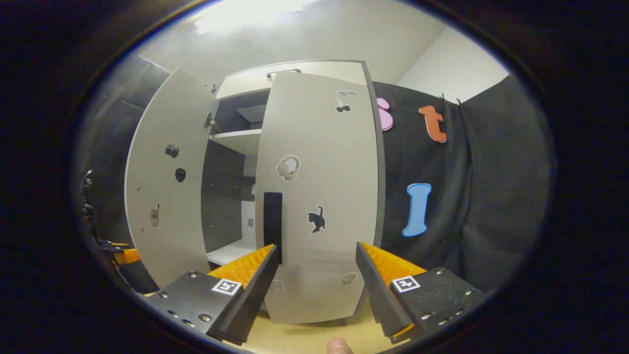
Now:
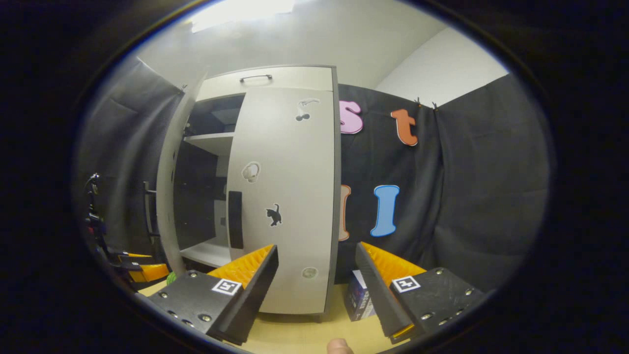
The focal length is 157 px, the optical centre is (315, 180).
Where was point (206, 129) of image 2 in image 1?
[232, 126]
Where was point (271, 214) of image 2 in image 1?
[314, 219]
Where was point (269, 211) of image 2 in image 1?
[311, 215]
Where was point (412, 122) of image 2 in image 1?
[439, 118]
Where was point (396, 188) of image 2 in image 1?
[428, 186]
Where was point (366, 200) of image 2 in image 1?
[400, 199]
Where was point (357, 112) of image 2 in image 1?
[387, 108]
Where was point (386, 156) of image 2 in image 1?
[418, 153]
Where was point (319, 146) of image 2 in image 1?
[361, 142]
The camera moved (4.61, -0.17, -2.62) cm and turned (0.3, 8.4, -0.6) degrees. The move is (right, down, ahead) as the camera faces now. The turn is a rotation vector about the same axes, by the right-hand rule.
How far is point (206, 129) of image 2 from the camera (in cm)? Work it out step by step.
Match in image 1: (232, 126)
Lens distortion: too large to triangulate
Estimated depth ≈ 49.1 cm
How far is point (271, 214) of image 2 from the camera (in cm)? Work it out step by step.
Match in image 1: (314, 219)
Lens distortion: small
Without the rotation = (314, 219) rotated by (-0.3, -8.4, 0.6) degrees = (290, 220)
Disparity in x = 290 − 271 = 19 px
Pixels from centre = 290 − 315 = -25 px
Depth = (focal length × move right − pixels from centre × move ahead) / disparity = (157 × 4.61 − (-25) × (-2.62)) / 19 = (723.77 − 65.5) / 19 = 658.27 / 19 = 34.6 cm
